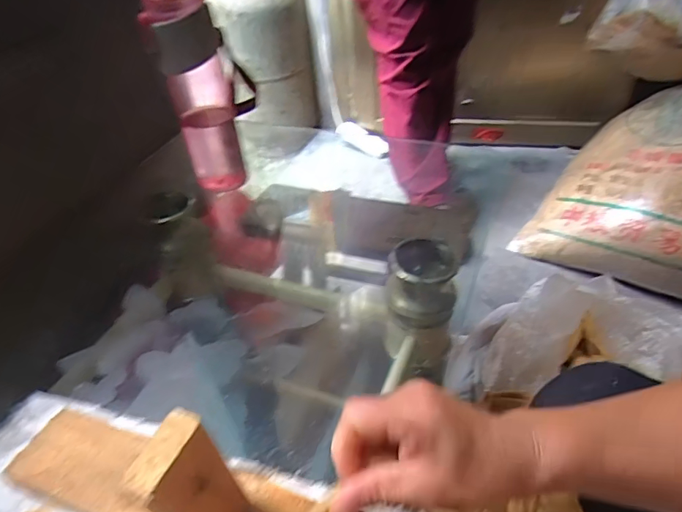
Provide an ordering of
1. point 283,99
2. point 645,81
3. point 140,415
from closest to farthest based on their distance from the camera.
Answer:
1. point 140,415
2. point 645,81
3. point 283,99

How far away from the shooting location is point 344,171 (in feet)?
6.045

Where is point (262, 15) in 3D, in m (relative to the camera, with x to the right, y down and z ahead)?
(-0.232, -0.705, 1.514)

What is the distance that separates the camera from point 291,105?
166.9 centimetres

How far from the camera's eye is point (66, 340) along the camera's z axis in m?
0.459

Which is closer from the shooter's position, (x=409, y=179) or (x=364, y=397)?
(x=364, y=397)

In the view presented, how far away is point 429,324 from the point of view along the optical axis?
1.732ft

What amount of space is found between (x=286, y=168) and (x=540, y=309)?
1187mm

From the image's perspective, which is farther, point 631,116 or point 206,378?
point 631,116

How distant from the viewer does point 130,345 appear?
44.0cm

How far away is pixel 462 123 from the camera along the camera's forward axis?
161.7 centimetres

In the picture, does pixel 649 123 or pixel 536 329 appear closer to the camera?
pixel 536 329

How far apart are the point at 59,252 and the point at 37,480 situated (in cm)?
31.5

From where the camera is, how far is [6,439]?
1.203 feet

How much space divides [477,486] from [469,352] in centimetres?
61.3

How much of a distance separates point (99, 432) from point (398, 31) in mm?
1025

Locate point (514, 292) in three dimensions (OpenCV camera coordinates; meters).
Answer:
(0.407, 0.089, 1.131)

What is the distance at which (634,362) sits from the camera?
2.400 ft

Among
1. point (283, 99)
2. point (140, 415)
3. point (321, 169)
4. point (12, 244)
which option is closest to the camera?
point (140, 415)

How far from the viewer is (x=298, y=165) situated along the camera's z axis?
1.794 m

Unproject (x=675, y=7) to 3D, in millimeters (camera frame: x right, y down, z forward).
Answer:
(788, -579, 1179)

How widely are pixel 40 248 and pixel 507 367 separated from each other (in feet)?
2.153

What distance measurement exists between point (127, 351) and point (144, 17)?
0.337 meters
